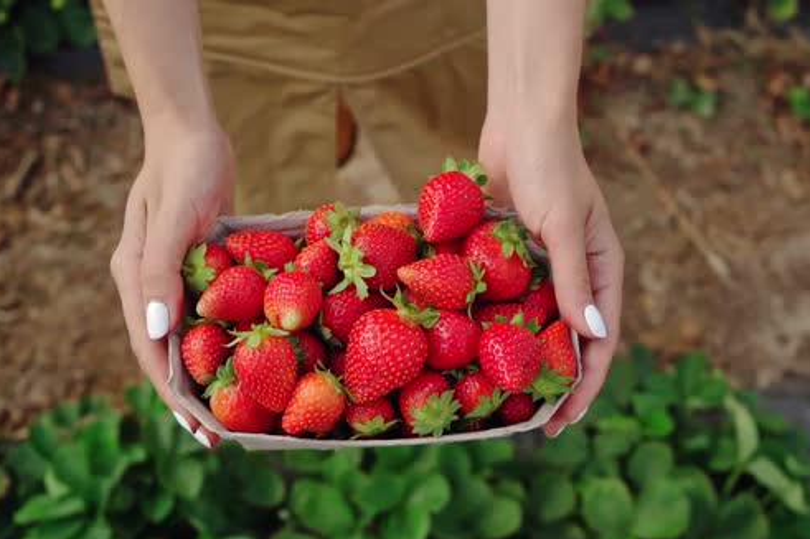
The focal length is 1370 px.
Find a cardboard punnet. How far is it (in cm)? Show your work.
Position in the image: (317, 444)
Opposite edges: (169, 338), (578, 378)
Apparent size = sqrt((578 - 169)^2 + (378 - 338)^2) = 411 px
Actual size ≈ 20.4 cm
Depth = focal length * actual size / apparent size = 1370 * 20.4 / 411 = 68.0 cm
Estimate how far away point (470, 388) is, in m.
0.673
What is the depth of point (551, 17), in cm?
73.1
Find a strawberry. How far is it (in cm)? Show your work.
Position in the image: (386, 350)
Opposite edges: (352, 399), (416, 309)
Apparent size = sqrt((416 - 352)^2 + (399 - 309)^2) = 110 px
Actual size ≈ 5.3 cm
Depth = focal length * actual size / apparent size = 1370 * 5.3 / 110 = 66.0 cm
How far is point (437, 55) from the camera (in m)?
0.871
